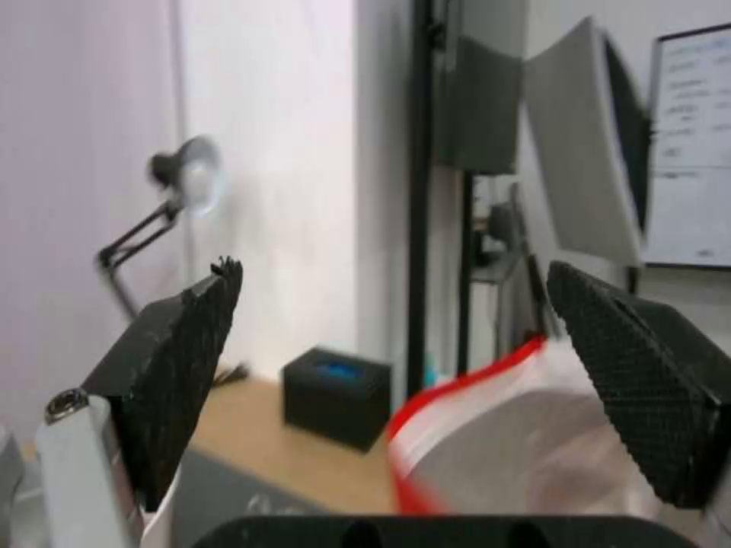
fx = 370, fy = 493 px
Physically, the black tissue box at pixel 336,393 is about 221 mm in length.
